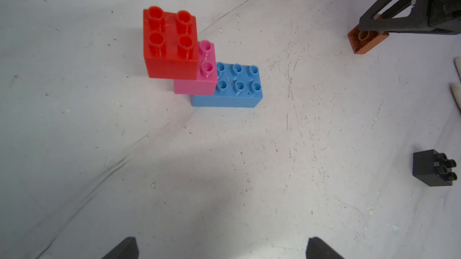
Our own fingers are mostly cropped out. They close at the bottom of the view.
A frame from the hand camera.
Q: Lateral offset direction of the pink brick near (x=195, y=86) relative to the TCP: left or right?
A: left
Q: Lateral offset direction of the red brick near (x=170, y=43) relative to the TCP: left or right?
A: left
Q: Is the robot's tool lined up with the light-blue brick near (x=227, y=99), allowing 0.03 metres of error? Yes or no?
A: no
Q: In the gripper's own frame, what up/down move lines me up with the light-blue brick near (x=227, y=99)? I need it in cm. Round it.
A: 6 centimetres up
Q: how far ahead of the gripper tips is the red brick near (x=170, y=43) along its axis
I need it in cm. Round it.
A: approximately 6 centimetres
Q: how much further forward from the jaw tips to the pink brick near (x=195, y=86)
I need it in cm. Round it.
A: approximately 7 centimetres
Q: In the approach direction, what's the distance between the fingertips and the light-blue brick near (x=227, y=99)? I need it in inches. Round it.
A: approximately 4 inches
